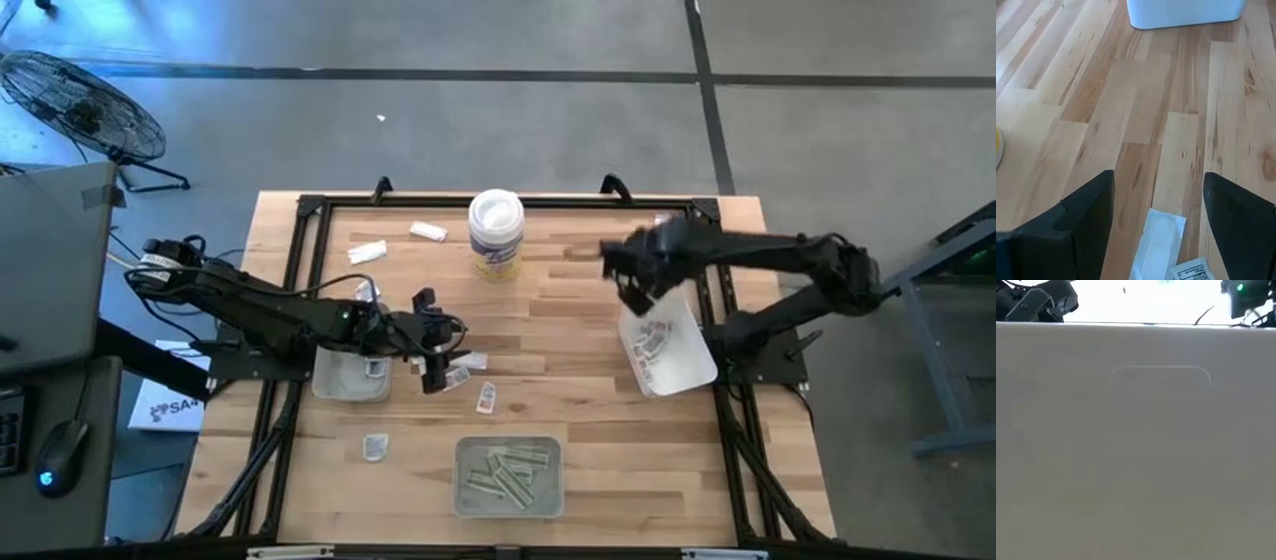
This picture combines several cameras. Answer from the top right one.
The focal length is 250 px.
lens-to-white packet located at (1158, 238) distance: 21.5 cm.
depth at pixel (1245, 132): 27.1 cm.
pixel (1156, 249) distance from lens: 21.0 cm.
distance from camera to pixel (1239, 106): 29.4 cm.
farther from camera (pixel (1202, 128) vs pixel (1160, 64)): Pixel (1160, 64).
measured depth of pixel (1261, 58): 33.9 cm.
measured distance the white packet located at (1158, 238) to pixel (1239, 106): 17.9 cm.
